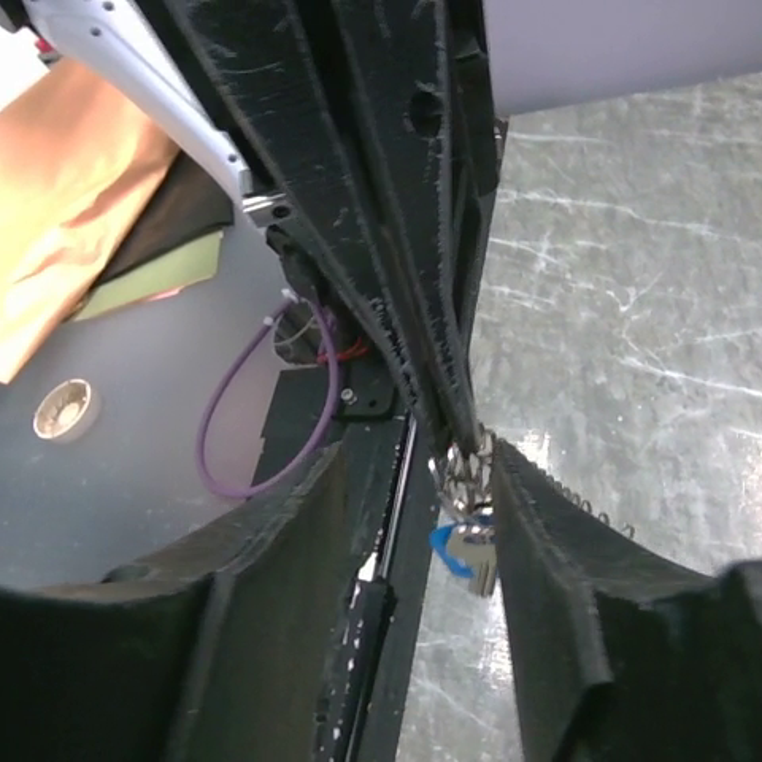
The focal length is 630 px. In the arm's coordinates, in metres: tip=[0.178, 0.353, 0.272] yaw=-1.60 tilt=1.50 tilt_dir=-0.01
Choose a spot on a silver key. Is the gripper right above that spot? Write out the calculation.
Silver key: at (473, 543)
Going straight down, the gripper lands at: (431, 478)
Gap right in the picture: about 0.005 m
Gap up in the picture: about -0.011 m
Picture right, in the arm's axes = (cos(yaw), sin(yaw)) = (cos(-1.60), sin(-1.60)) = (-0.029, -1.000)
Picture up, in the arm's axes = (-sin(yaw), cos(yaw)) = (1.000, -0.029)
Move = gap right * picture right + gap up * picture up = 0.005 * (-0.029, -1.000) + (-0.011) * (1.000, -0.029) = (-0.011, -0.005) m
New position = tip + move = (0.178, 0.353) + (-0.011, -0.005) = (0.167, 0.348) m
Distance to move = sqrt((-0.011)^2 + (-0.005)^2) = 0.012 m
Lined up (within 0.02 m)? 0.012 < 0.02, so yes
